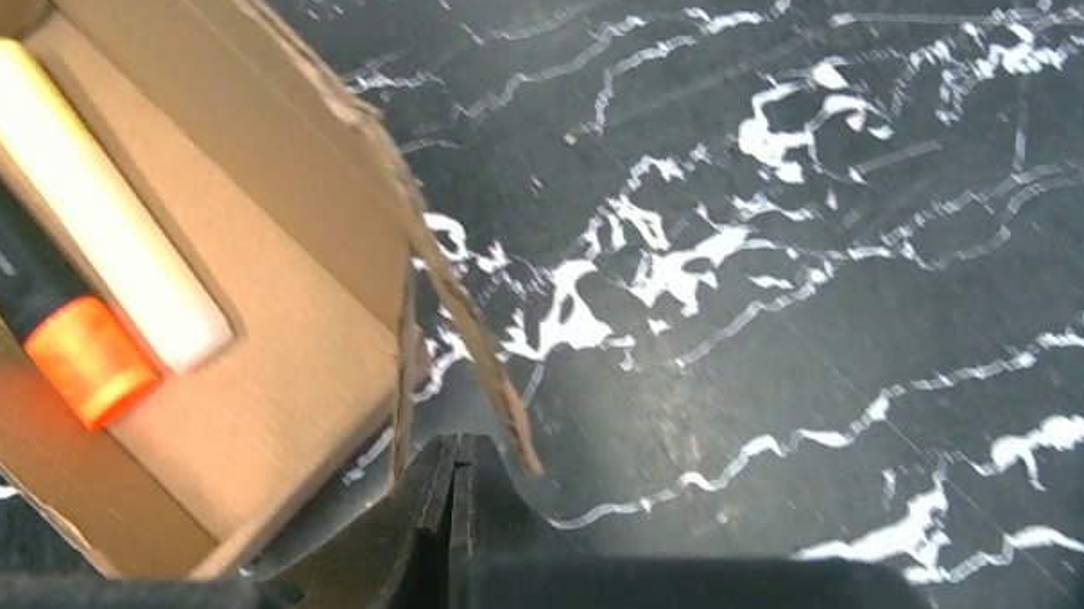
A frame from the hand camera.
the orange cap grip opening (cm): 3.6
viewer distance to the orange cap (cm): 23.8
